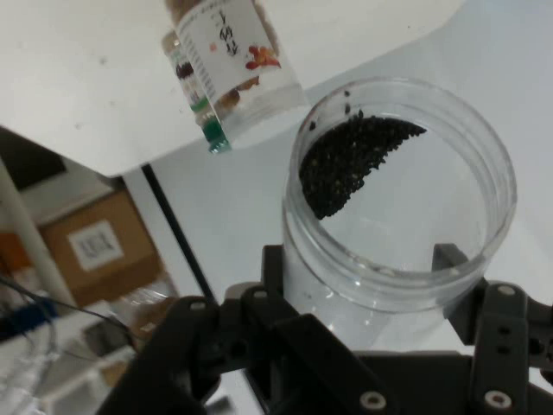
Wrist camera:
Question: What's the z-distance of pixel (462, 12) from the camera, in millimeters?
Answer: 1046

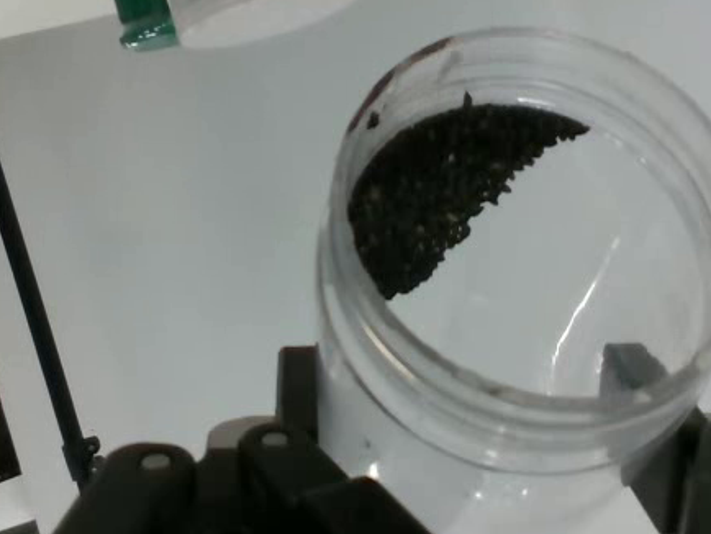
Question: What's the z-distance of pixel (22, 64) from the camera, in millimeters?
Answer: 1054

